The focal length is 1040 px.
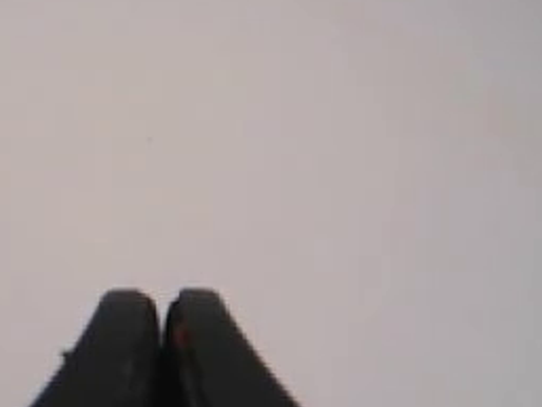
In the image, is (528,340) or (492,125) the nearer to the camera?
(528,340)

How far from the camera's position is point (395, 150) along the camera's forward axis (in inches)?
19.32

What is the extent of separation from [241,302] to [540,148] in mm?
196

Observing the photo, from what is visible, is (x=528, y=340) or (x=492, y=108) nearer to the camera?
(x=528, y=340)

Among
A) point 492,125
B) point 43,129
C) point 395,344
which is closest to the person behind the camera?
point 395,344

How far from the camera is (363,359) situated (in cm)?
37.8

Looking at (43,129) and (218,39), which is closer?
(43,129)

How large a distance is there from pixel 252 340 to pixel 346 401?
39mm

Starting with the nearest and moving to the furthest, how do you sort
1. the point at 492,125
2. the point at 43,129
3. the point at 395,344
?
1. the point at 395,344
2. the point at 43,129
3. the point at 492,125

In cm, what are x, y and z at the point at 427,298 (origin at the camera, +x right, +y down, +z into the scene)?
(5.9, 3.6, 41.1)

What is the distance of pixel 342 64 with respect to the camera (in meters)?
0.549

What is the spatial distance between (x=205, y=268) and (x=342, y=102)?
0.151 meters

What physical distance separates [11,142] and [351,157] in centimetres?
15.3

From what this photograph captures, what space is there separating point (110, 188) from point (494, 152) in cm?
18.6

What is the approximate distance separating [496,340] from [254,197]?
11.2cm

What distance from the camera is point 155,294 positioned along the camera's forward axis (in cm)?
38.4

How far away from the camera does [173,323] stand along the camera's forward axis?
10.8 centimetres

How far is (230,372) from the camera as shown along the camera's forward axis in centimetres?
9.7

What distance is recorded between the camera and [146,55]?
52.4cm

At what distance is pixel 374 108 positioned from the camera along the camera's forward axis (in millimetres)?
519

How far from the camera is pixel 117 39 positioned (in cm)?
53.3

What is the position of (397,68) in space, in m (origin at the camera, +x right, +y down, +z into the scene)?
(0.066, -0.071, 0.557)

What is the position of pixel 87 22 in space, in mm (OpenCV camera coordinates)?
(-97, -97, 543)
